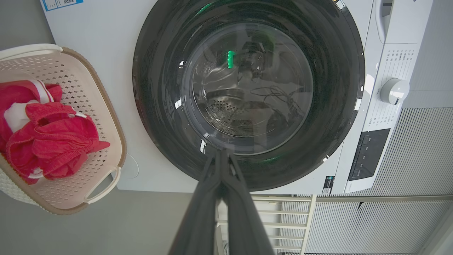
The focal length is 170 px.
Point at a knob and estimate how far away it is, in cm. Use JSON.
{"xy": [395, 90], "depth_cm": 32.6}
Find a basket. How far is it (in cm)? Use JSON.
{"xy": [106, 106], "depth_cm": 40.7}
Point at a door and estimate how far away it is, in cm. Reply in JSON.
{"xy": [159, 117], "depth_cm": 38.9}
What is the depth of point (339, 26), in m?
0.286
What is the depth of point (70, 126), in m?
0.307
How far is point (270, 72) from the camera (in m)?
0.371
